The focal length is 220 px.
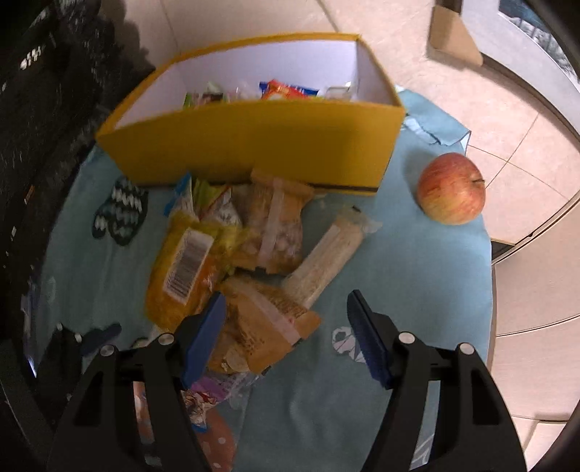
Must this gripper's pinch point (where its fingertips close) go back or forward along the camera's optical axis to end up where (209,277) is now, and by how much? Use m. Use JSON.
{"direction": "forward", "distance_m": 0.021}

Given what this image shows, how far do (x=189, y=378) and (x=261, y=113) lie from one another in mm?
169

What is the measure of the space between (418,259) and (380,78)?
0.187m

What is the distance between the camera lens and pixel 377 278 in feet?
0.644

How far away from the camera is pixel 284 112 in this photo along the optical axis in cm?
14.8

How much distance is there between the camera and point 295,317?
155 millimetres

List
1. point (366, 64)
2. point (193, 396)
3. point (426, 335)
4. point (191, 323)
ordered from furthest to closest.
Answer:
point (366, 64), point (426, 335), point (193, 396), point (191, 323)

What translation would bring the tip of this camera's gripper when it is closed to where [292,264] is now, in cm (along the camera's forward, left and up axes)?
(6.5, -0.3, 1.3)

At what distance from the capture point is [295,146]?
181mm

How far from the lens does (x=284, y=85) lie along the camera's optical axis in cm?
27.0

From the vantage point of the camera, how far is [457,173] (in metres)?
0.157

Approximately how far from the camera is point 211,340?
0.284 feet

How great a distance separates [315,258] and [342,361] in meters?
0.095

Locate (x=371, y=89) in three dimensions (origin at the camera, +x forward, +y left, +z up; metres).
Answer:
(0.201, -0.096, 0.170)

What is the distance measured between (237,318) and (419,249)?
0.186m

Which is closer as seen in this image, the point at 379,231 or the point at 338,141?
the point at 338,141

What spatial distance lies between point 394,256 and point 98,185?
1.614ft

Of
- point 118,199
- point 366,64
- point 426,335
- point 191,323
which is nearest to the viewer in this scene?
point 191,323

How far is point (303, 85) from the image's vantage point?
0.312 meters

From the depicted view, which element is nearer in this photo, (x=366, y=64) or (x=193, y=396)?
(x=193, y=396)

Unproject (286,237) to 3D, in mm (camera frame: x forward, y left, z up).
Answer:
(192, 1, 0)

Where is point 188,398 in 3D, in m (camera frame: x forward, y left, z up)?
(0.141, 0.085, -0.138)

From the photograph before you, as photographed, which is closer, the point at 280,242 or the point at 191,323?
the point at 191,323

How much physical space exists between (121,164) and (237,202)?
0.171m

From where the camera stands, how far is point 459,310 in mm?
168

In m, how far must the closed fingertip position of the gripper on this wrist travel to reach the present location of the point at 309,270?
0.056

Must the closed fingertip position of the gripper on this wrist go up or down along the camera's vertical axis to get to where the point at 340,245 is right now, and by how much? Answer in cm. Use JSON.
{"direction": "up", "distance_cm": 3.0}
